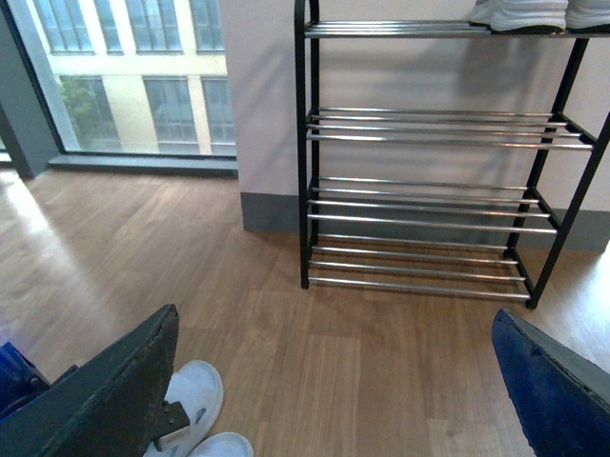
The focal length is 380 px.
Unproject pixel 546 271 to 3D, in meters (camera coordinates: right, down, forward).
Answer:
(0.475, 0.076, 0.741)

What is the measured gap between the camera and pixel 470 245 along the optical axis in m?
0.937

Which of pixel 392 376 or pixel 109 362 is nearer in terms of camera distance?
pixel 109 362

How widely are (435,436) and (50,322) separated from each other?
80.2 cm

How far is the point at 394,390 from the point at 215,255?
56.5cm

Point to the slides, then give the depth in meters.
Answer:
[196, 395], 0.617 meters

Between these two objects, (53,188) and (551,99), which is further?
(53,188)

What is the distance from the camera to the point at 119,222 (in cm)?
117.7

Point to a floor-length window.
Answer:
(134,67)

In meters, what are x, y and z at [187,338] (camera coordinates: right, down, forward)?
(-0.237, 0.212, 0.760)

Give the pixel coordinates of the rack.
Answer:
[418,221]

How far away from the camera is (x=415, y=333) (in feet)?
2.501

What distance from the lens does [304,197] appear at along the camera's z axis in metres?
0.767

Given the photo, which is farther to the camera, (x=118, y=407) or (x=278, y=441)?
(x=278, y=441)

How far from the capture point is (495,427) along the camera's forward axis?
1.963 ft

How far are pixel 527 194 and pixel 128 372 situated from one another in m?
0.968

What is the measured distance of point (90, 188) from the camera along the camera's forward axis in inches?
54.75

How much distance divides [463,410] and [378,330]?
8.18 inches

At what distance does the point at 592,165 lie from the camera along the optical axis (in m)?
0.588

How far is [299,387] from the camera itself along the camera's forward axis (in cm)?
66.9
